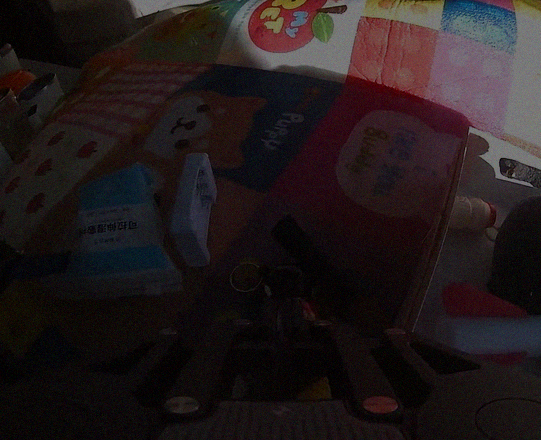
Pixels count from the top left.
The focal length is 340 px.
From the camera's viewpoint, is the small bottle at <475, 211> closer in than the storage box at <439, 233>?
Nope
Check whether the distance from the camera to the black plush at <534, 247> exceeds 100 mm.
Yep
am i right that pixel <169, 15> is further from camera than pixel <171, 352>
Yep
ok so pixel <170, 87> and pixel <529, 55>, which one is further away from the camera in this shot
pixel <170, 87>
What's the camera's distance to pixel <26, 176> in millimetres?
347
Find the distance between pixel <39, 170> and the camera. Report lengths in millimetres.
348
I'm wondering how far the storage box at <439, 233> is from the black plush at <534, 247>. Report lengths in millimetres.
72
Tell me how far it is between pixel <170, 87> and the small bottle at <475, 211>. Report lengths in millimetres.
393
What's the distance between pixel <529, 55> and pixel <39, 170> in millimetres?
609
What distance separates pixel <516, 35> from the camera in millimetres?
275
